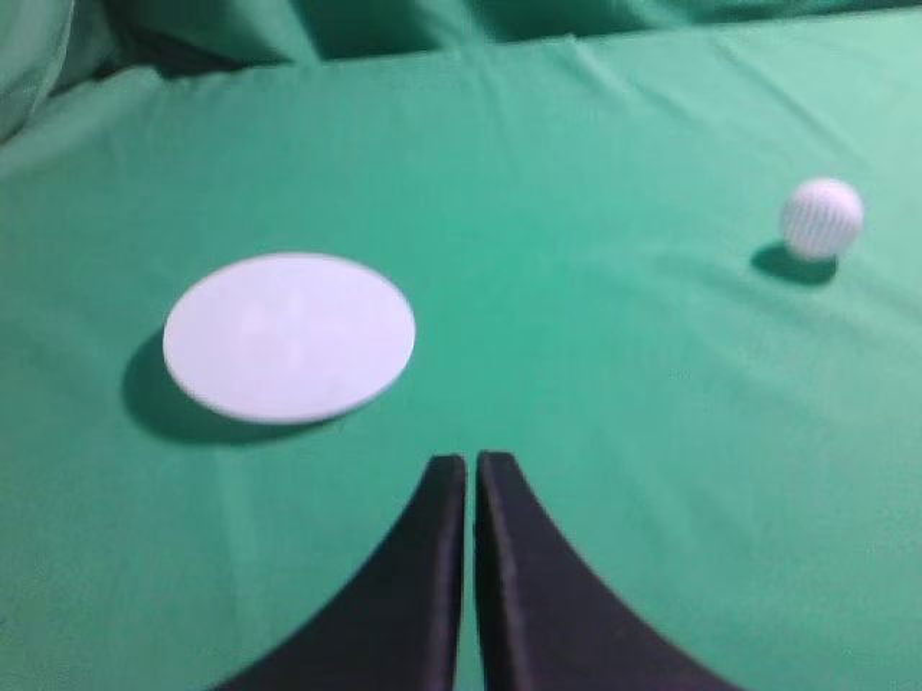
Tell me the coordinates of the ball in the camera's frame of reference, where the axes are x right, y down, z forward, in centimetres. -> (17.9, -5.3, 35.1)
